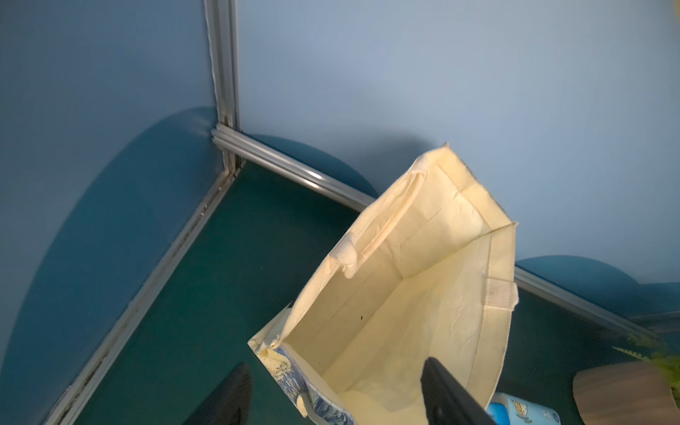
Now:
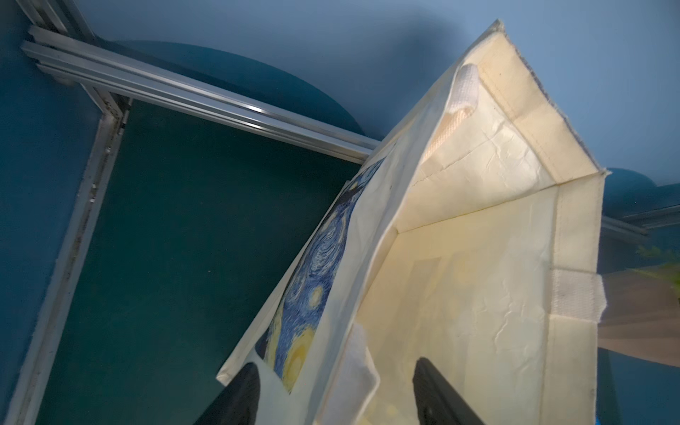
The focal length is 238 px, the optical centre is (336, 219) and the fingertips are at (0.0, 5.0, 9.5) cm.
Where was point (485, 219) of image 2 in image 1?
[456, 257]
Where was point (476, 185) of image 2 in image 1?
[448, 232]
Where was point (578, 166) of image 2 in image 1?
[501, 219]
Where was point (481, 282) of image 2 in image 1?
[446, 292]
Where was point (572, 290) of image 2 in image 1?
[497, 290]
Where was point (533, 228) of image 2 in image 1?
[478, 256]
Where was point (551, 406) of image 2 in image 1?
[479, 361]
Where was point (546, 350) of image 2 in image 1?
[480, 329]
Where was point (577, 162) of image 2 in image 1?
[500, 217]
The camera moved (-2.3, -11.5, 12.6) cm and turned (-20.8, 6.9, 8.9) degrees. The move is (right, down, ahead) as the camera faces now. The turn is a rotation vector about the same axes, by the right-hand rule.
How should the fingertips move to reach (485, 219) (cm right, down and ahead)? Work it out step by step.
Match in image 1: (456, 257)
Lens distortion: small
With the camera's turn undone = (456, 257) rotated by (20.8, -6.9, -8.9) degrees = (422, 154)
Parallax in y = 154 − 219 = -65 px
Pixels from centre = 154 − 219 = -65 px
Depth = (focal length × move down − pixels from centre × move ahead) ÷ parallax = (238 × (-11.5) − (-65) × 12.6) ÷ (-65) = (-2737 − (-819)) ÷ (-65) = -1918 ÷ (-65) = 29.5 cm
Right of the camera = (x − centre x) × depth ÷ focal length = (485 − 336) × 29.5 ÷ 238 = 18.5 cm
Down from the camera = (y − centre y) × depth ÷ focal length = (219 − 219) × 29.5 ÷ 238 = 0.0 cm
Offset = (right, down, depth) − fingertips = (18.5, 0.0, 29.5) − (0.0, 5.0, 9.5) = (18.5, -5.0, 20.0) cm
Between the fingers? no
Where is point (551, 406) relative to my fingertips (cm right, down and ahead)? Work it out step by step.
Match in image 1: (479, 361)
Lens distortion: small
With the camera's turn undone = (479, 361) rotated by (20.8, -6.9, -8.9) degrees = (440, 240)
Parallax in y = 240 − 406 = -166 px
Pixels from centre = 240 − 219 = 21 px
Depth = (focal length × move down − pixels from centre × move ahead) ÷ parallax = (238 × (-11.5) − 21 × 12.6) ÷ (-166) = (-2737 − 264.6) ÷ (-166) = -3001.6 ÷ (-166) = 18.1 cm
Right of the camera ≈ 16.5 cm
Down from the camera ≈ 13.4 cm
Offset = (right, down, depth) − fingertips = (16.5, 13.4, 18.1) − (0.0, 5.0, 9.5) = (16.5, 8.4, 8.6) cm
Between the fingers? no
